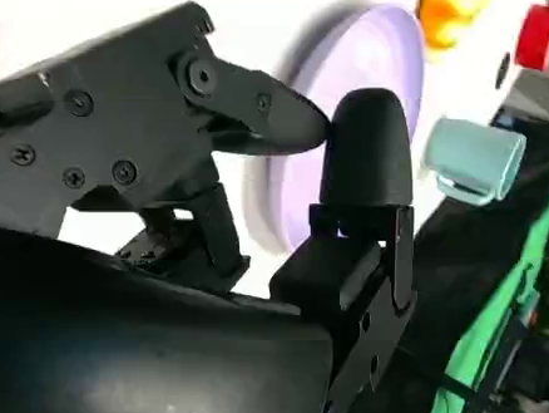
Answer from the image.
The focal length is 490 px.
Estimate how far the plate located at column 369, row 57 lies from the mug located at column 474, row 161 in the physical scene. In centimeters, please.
I get 22.6 centimeters.
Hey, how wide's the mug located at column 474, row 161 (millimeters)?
Just about 115 millimeters.
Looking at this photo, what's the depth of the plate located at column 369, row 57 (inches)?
It's about 14.6 inches away.
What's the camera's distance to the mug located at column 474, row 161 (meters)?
It's roughly 0.547 meters from the lens.
